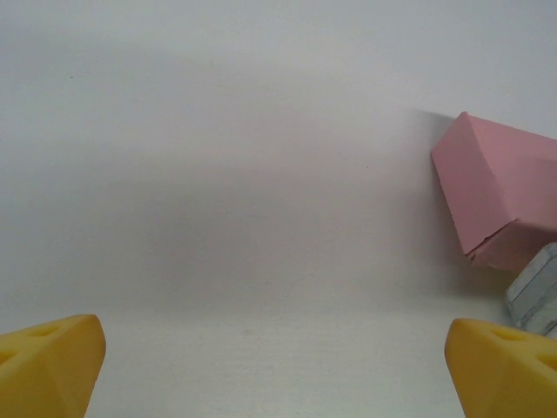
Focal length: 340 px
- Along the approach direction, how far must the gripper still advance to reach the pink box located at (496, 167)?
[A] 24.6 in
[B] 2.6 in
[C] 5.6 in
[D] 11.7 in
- [C]
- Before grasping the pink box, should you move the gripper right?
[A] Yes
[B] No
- [A]
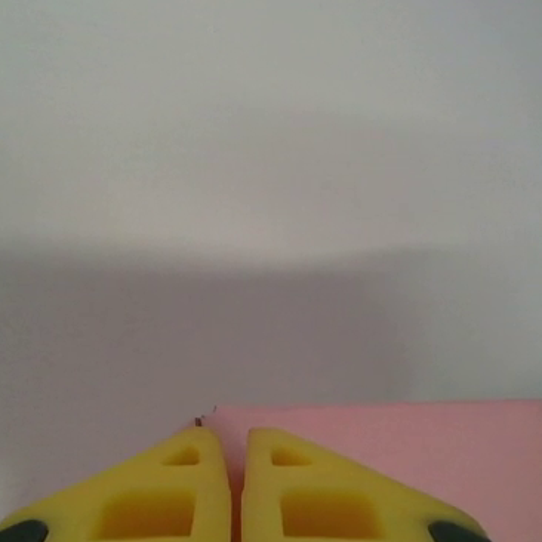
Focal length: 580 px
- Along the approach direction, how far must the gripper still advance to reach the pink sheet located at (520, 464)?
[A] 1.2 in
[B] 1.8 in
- [B]
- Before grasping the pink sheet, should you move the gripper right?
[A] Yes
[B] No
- [A]
